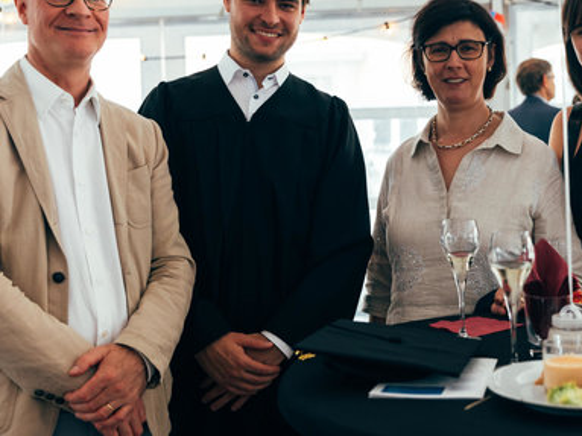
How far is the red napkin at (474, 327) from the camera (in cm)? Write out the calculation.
Opposite edges: (433, 327), (507, 320)
Actual size ≈ 16.2 cm
Size in the image = √((507 - 433)² + (327 - 320)²) = 74 px
Focal length ≈ 750 px
Depth = focal length × actual size / size in the image = 750 × 16.2 / 74 = 164.2 cm
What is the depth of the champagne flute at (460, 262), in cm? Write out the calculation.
Opposite edges: (459, 219), (459, 335)
Actual size ≈ 24.2 cm
Size in the image = 335 - 219 = 116 px
Depth = focal length × actual size / size in the image = 750 × 24.2 / 116 = 156.5 cm
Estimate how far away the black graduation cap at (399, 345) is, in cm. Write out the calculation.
Opposite edges: (297, 345), (476, 354)
Actual size ≈ 30.0 cm
Size in the image = √((476 - 297)² + (354 - 345)²) = 179 px
Depth = focal length × actual size / size in the image = 750 × 30.0 / 179 = 125.7 cm
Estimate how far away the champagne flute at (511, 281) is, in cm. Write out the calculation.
Opposite edges: (530, 235), (511, 361)
Actual size ≈ 23.4 cm
Size in the image = √((530 - 511)² + (361 - 235)²) = 127 px
Depth = focal length × actual size / size in the image = 750 × 23.4 / 127 = 138.2 cm
